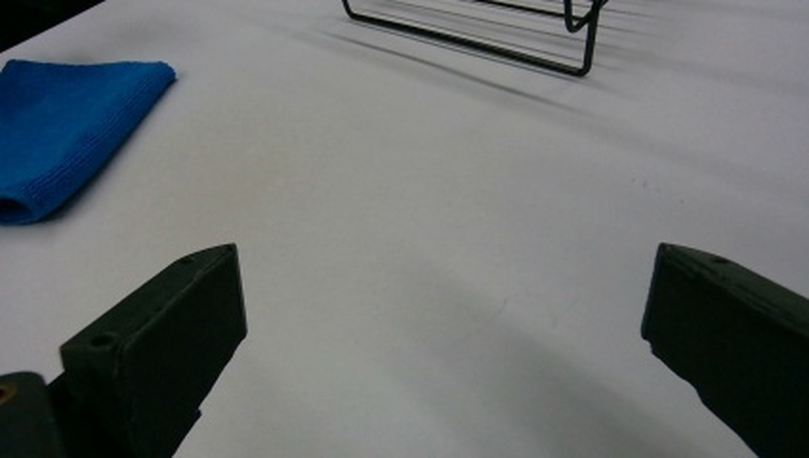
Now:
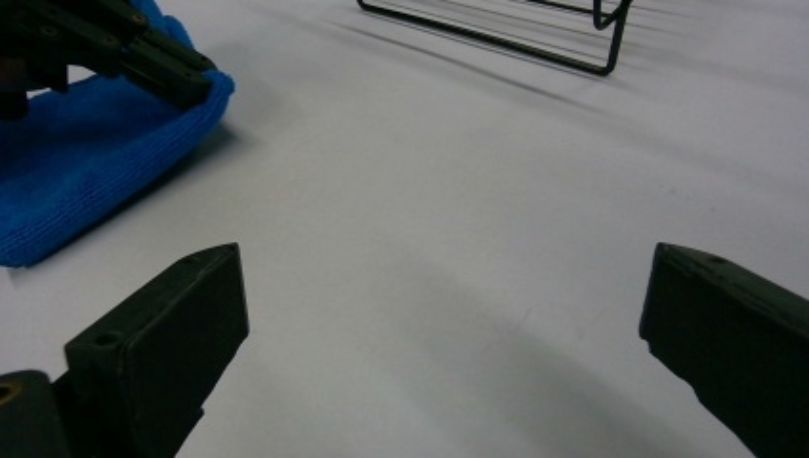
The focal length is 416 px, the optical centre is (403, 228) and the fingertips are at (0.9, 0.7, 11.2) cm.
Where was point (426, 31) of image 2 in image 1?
[410, 37]
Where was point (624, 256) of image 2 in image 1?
[601, 248]
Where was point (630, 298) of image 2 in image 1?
[614, 289]
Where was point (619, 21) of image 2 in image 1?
[591, 24]
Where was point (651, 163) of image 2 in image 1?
[626, 158]
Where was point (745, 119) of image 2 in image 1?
[715, 115]
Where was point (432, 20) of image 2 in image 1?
[415, 26]
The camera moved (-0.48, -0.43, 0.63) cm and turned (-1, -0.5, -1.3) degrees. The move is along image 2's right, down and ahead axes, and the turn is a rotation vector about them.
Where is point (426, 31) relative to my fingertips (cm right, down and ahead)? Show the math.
Same point in image 1: (410, 37)
Lens distortion: small
Corrected for the turn = (410, 37) rotated by (1, 0.5, 1.3) degrees = (418, 28)
Shift in x = 418 − 426 = -8 px, too small to triangulate
Estimated depth ≈ 27.9 cm
Right of the camera = (x − centre x) × depth ÷ focal length = (426 − 403) × 27.9 ÷ 416 = 1.5 cm
Down from the camera = (y − centre y) × depth ÷ focal length = (31 − 228) × 27.9 ÷ 416 = -13.2 cm
Offset = (right, down, depth) − fingertips = (1.5, -13.2, 27.9) − (0.9, 0.7, 11.2) = (0.6, -13.9, 16.7) cm
Between the fingers? no
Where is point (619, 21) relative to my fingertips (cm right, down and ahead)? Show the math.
Same point in image 1: (591, 24)
Lens distortion: small
Corrected for the turn = (591, 24) rotated by (1, 0.5, 1.3) degrees = (602, 18)
Shift in x = 602 − 619 = -17 px
Pixels from centre = 602 − 403 = 199 px
Depth = (focal length × move right − pixels from centre × move ahead) ÷ shift = (416 × (-0.48) − 199 × 0.63) ÷ (-17) = (-199.68 − 125.37) ÷ (-17) = -325.05 ÷ (-17) = 19.1 cm
Right of the camera = (x − centre x) × depth ÷ focal length = (619 − 403) × 19.1 ÷ 416 = 9.9 cm
Down from the camera = (y − centre y) × depth ÷ focal length = (21 − 228) × 19.1 ÷ 416 = -9.5 cm
Offset = (right, down, depth) − fingertips = (9.9, -9.5, 19.1) − (0.9, 0.7, 11.2) = (9.0, -10.2, 7.9) cm
Between the fingers? no
